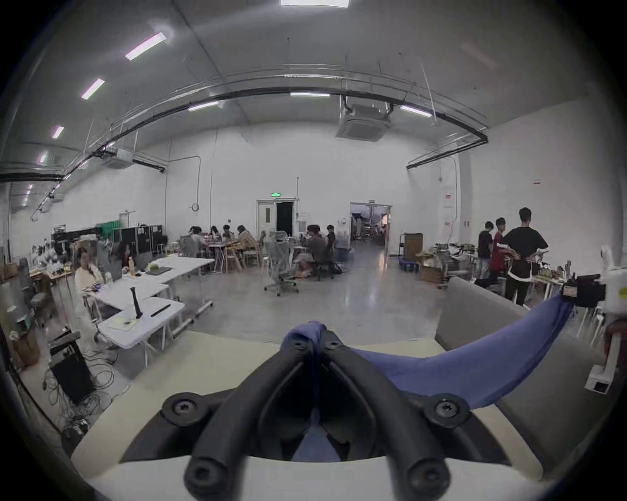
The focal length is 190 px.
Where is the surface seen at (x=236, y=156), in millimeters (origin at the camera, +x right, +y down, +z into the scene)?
(-2942, -3635, 6140)

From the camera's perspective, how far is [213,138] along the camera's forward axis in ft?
19.383

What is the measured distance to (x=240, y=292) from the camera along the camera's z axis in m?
3.225

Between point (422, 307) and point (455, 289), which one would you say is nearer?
point (455, 289)

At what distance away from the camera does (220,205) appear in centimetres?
639.7

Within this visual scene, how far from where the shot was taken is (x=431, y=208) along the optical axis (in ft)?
22.326

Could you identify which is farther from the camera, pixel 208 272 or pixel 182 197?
pixel 182 197

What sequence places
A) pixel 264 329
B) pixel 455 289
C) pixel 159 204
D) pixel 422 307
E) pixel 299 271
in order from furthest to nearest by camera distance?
pixel 159 204 > pixel 299 271 > pixel 422 307 > pixel 264 329 > pixel 455 289

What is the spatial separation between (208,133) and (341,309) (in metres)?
8.077

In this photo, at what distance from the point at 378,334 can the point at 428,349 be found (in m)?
1.092

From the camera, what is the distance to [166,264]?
6.846ft

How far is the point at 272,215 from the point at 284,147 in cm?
263.5

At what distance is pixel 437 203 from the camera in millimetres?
6766

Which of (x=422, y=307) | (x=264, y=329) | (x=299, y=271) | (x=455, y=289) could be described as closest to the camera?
(x=455, y=289)

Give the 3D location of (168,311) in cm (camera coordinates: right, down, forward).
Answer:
(-100.5, 41.5, 98.9)

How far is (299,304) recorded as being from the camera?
2920mm

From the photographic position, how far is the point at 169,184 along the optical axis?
605.3cm

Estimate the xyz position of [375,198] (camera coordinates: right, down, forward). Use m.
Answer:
(2.341, -2.008, 6.692)

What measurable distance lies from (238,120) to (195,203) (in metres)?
3.591

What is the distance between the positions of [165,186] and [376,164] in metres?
8.877

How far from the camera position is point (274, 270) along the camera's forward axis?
3163 mm

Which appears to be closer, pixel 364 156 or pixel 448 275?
pixel 448 275

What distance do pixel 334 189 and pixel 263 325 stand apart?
5.584 m
